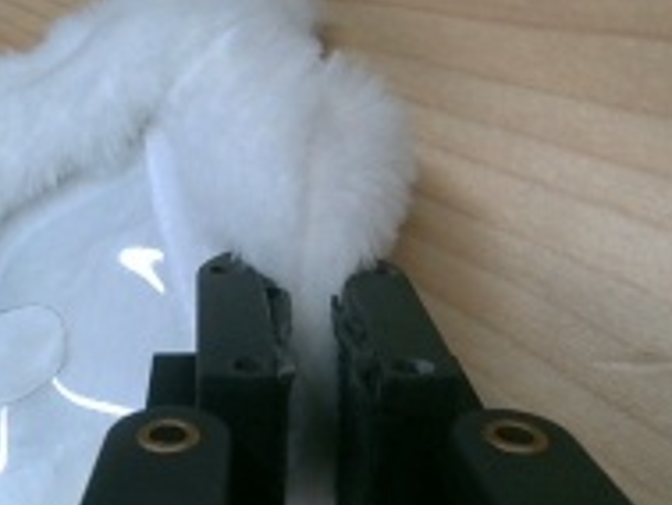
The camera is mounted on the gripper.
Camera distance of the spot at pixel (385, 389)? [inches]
2.9 inches.

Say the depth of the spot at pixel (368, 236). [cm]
10.0 centimeters.

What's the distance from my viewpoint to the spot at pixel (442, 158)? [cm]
12.1 centimeters.

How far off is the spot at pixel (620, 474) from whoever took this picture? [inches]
3.7 inches.

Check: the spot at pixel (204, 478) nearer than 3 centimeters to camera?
No.

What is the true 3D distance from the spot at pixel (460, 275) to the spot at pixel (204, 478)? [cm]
6.2 centimeters.

